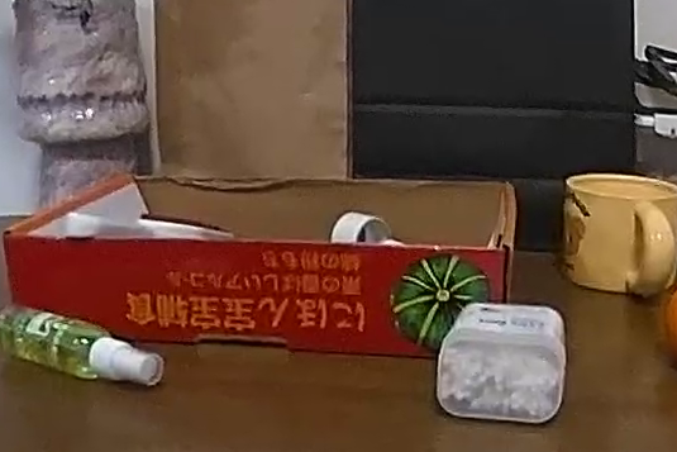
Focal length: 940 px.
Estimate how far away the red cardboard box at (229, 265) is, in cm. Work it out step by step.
Real size ~ 32.7 cm
Edges: (5, 261), (507, 270)
Size in pixels = sqrt((507 - 5)**2 + (270 - 261)**2) = 502 px
Depth = focal length * real size / size in pixels = 940 * 32.7 / 502 = 61.2 cm
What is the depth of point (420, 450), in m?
0.45
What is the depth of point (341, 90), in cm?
87.3
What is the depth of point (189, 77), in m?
0.94
